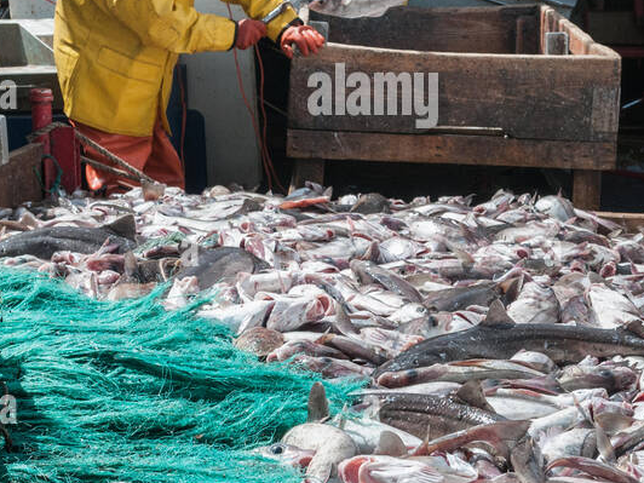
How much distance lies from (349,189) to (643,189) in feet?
8.12

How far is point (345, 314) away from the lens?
4.45 meters

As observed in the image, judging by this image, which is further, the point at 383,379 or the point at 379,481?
the point at 383,379

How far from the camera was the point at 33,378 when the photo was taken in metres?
3.69

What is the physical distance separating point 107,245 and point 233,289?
0.77 m

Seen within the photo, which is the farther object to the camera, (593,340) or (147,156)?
(147,156)

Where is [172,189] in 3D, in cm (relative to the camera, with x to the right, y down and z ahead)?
(-74, -26, 663)

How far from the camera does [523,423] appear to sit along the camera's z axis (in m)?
3.52

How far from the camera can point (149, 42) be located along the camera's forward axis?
23.3 feet

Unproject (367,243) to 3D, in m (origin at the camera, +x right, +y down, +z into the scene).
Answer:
(0.19, 0.01, 5.38)

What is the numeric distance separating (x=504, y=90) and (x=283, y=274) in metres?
2.45

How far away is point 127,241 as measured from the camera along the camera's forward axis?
532cm

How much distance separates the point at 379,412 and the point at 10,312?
1.29 m

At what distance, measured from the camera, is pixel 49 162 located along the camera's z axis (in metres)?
6.58

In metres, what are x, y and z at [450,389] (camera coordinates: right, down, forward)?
(0.37, 0.42, 3.82)

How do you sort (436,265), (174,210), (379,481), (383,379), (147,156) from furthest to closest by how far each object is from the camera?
(147,156) > (174,210) > (436,265) > (383,379) > (379,481)

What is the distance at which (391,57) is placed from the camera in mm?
6906

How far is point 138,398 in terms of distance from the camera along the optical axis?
370 centimetres

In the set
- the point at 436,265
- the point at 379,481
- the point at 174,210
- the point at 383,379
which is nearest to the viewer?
the point at 379,481

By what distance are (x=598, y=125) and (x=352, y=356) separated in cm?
306

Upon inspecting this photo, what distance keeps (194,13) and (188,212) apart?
149 cm

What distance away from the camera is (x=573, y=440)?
11.5ft

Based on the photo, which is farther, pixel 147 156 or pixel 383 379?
pixel 147 156
